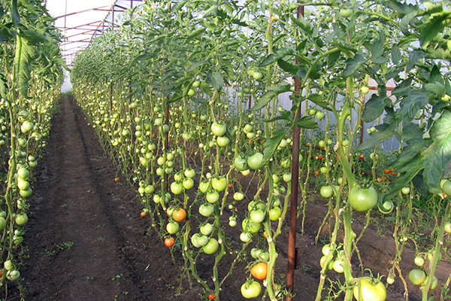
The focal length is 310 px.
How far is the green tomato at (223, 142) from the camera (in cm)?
157.3
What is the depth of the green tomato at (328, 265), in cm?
132.5
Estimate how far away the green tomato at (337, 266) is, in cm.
125.3
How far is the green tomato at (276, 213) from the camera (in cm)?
148.5
